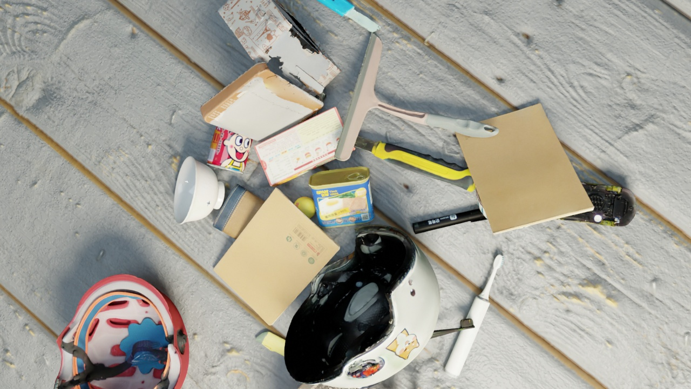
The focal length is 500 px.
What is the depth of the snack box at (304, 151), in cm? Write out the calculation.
Endpoints: (261, 167), (343, 127)
Physical span ~ 15.3 cm
Span in pixels = sqrt((343 - 261)**2 + (167 - 127)**2) = 91 px
Depth = focal length * physical span / span in pixels = 500 * 15.3 / 91 = 84.1 cm
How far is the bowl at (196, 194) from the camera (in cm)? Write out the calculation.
Endpoints: (191, 156), (191, 222)
Physical span ~ 11.4 cm
Span in pixels = 222 - 156 = 66 px
Depth = focal length * physical span / span in pixels = 500 * 11.4 / 66 = 86.4 cm
